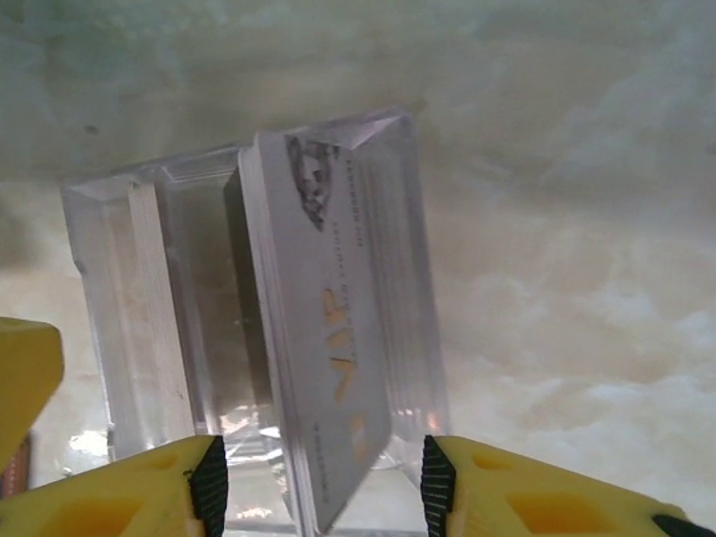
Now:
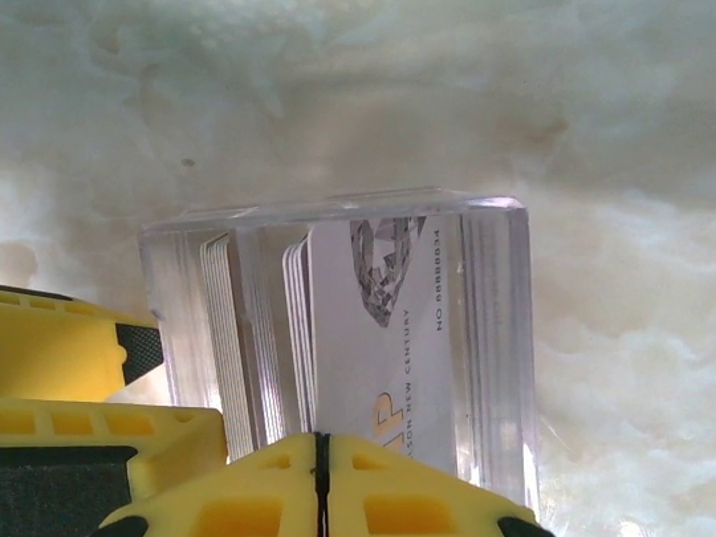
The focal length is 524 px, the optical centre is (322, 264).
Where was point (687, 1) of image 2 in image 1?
[512, 11]
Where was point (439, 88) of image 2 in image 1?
[325, 68]
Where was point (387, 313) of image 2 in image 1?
moved
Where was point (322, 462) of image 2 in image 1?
on the gripper
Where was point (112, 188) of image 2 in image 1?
[9, 154]
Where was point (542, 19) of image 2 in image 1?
[407, 16]
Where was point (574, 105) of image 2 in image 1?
[433, 86]
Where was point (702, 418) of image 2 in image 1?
[537, 346]
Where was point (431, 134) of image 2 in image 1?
[318, 107]
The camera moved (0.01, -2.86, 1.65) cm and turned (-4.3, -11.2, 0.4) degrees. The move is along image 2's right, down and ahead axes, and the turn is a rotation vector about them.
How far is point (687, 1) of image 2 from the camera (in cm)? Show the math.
In image 1: (512, 11)
Lens distortion: small
Corrected for the turn = (512, 11) rotated by (4.3, 11.2, -0.4) degrees = (648, -70)
Shift in y = -70 - 1 = -71 px
Pixels from centre = -70 - 264 = -334 px
Depth = (focal length × move down - pixels from centre × move ahead) / shift = (524 × (-2.86) - (-334) × 1.65) / (-71) = (-1498.64 - (-551.1)) / (-71) = -947.54 / (-71) = 13.3 cm
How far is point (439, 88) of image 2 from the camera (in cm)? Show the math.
In image 1: (325, 68)
Lens distortion: small
Corrected for the turn = (325, 68) rotated by (4.3, 11.2, -0.4) degrees = (429, 17)
Shift in y = 17 - 88 = -71 px
Pixels from centre = 17 - 264 = -247 px
Depth = (focal length × move down - pixels from centre × move ahead) / shift = (524 × (-2.86) - (-247) × 1.65) / (-71) = (-1498.64 - (-407.55)) / (-71) = -1091.09 / (-71) = 15.4 cm
